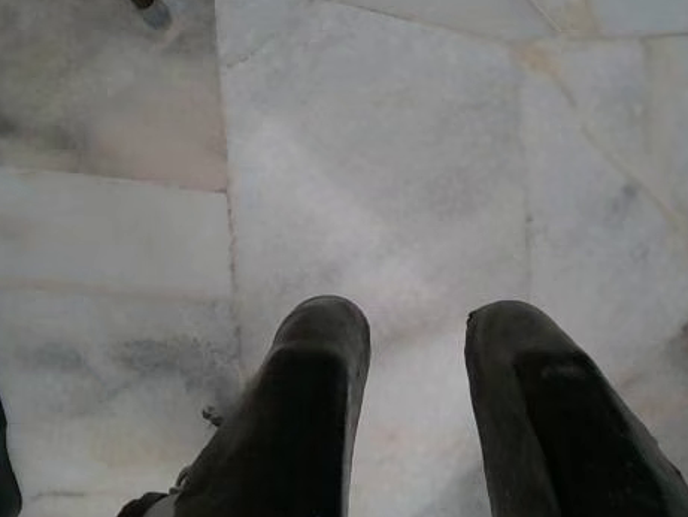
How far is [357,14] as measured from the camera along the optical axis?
66.5cm

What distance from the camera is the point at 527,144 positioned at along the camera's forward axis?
67.1 cm

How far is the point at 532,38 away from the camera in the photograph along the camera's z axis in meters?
0.672

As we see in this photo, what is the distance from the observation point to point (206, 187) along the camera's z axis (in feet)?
2.161

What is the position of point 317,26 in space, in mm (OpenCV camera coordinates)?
(-29, -250, 663)

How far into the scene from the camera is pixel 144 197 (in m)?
0.658

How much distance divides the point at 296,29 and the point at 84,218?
0.305 metres

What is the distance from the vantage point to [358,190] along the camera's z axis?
0.664 metres

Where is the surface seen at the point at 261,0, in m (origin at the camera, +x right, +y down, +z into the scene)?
(-0.088, -0.275, 0.661)

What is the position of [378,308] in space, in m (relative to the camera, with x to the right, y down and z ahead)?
(0.038, 0.056, 0.664)

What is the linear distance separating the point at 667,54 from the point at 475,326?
713 mm

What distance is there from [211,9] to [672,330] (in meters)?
0.629

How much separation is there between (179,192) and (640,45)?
1.774 feet

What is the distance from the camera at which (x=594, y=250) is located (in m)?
0.674

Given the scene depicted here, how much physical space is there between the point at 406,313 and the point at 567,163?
248 millimetres

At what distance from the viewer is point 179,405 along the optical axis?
0.657 metres

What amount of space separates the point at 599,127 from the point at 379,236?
0.913 ft

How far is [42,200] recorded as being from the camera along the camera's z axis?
656mm
